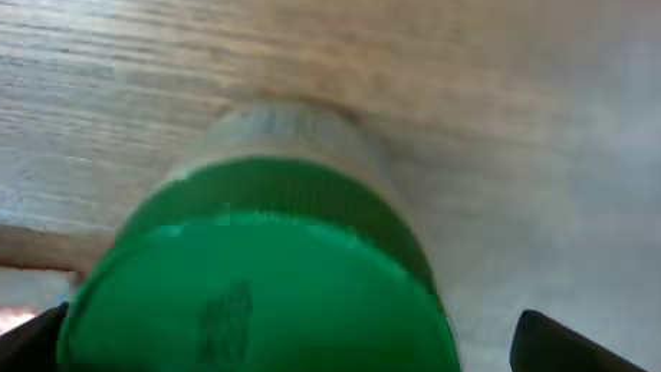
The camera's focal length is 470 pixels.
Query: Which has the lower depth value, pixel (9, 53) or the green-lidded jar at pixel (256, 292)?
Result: The green-lidded jar at pixel (256, 292).
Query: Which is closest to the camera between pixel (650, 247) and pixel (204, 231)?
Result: Pixel (204, 231).
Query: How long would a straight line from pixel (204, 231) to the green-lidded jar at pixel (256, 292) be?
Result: 12 millimetres.
